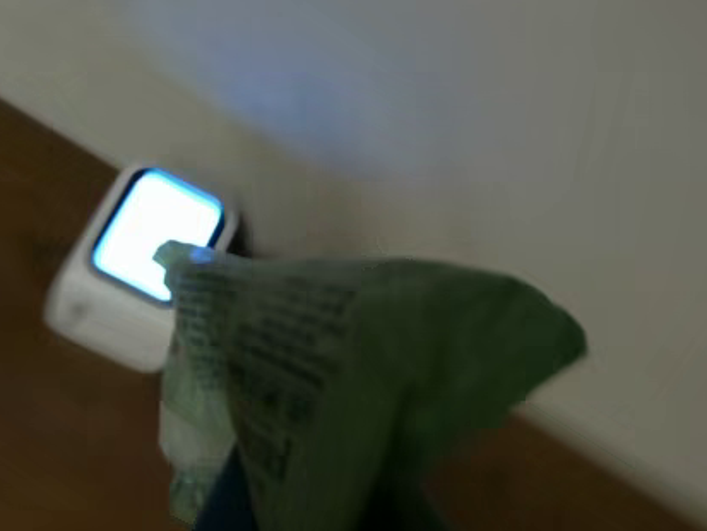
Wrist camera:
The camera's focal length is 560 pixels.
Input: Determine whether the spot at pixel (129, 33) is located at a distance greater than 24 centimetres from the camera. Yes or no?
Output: Yes.
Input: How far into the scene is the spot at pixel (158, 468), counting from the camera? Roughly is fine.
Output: About 37 centimetres.
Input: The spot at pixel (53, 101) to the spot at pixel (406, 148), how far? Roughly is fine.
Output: About 29 centimetres.
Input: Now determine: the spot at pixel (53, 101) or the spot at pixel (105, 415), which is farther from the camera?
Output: The spot at pixel (53, 101).
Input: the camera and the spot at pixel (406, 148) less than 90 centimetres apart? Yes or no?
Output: Yes.
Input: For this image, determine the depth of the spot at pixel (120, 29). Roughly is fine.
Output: About 36 centimetres.
